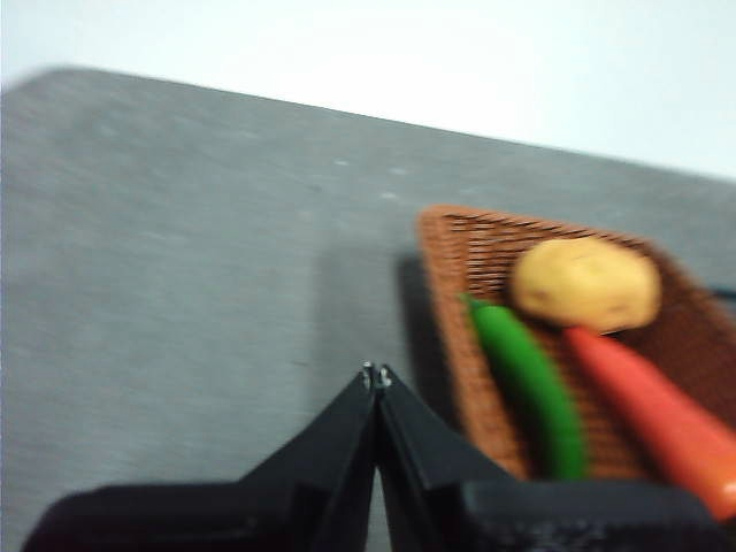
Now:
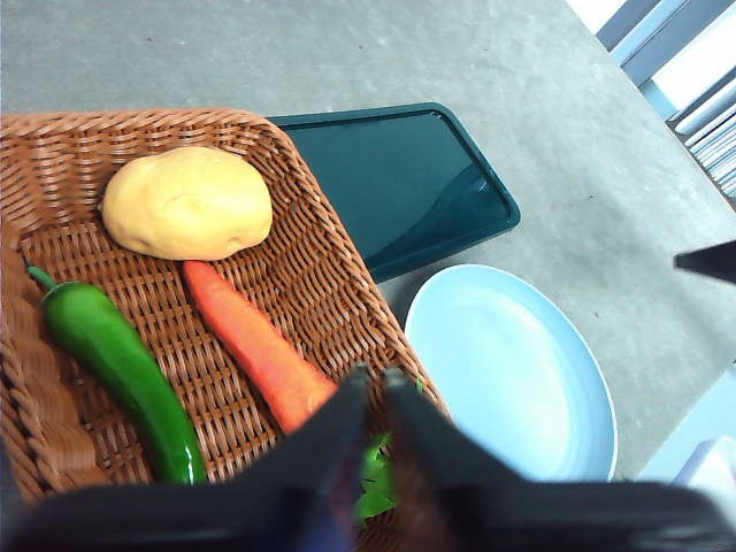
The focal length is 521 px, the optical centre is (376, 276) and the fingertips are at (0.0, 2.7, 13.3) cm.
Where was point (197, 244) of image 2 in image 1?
[588, 301]
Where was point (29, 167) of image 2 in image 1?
[466, 243]
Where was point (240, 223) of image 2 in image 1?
[629, 288]
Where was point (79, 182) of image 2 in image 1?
[495, 264]
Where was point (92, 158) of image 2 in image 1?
[507, 247]
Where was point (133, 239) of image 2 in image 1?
[533, 296]
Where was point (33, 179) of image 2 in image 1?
[466, 254]
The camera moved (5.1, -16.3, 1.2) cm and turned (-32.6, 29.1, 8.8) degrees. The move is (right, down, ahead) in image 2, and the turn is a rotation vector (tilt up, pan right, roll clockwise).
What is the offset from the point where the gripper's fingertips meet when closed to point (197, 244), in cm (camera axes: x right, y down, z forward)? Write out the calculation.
Match in image 1: (588, 301)
Lens distortion: small
With the camera's turn undone = (588, 301) rotated by (32.6, -29.1, -8.8) degrees = (293, -35)
Parallax in y = -35 - 244 = -279 px
Pixels from centre = -35 - 276 = -311 px
Depth = (focal length * move down - pixels from centre * move ahead) / parallax = (521 * (-16.3) - (-311) * 1.2) / (-279) = (-8492.3 - (-373.2)) / (-279) = -8119.1 / (-279) = 29.1 cm
Right of the camera = (x - centre x) * depth / focal length = (197 - 376) * 29.1 / 521 = -10.0 cm
Down from the camera = (y - centre y) * depth / focal length = (244 - 276) * 29.1 / 521 = -1.8 cm
From the fingertips = (right, down, depth) - fingertips = (-10.0, -1.8, 29.1) - (0.0, 2.7, 13.3) = (-10.0, -4.5, 15.8) cm
If I closed now, would that point be between the fingertips? no
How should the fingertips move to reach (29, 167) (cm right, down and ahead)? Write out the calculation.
Match in image 1: (466, 243)
Lens distortion: small
With the camera's turn undone = (466, 243) rotated by (32.6, -29.1, -8.8) degrees = (136, -119)
Parallax in y = -119 - 167 = -286 px
Pixels from centre = -119 - 276 = -395 px
Depth = (focal length * move down - pixels from centre * move ahead) / parallax = (521 * (-16.3) - (-395) * 1.2) / (-286) = (-8492.3 - (-474)) / (-286) = -8018.3 / (-286) = 28.0 cm
Right of the camera = (x - centre x) * depth / focal length = (29 - 376) * 28.0 / 521 = -18.6 cm
Down from the camera = (y - centre y) * depth / focal length = (167 - 276) * 28.0 / 521 = -5.9 cm
From the fingertips = (right, down, depth) - fingertips = (-18.6, -5.9, 28.0) - (0.0, 2.7, 13.3) = (-18.6, -8.6, 14.7) cm
If I closed now, would that point be between the fingertips? no
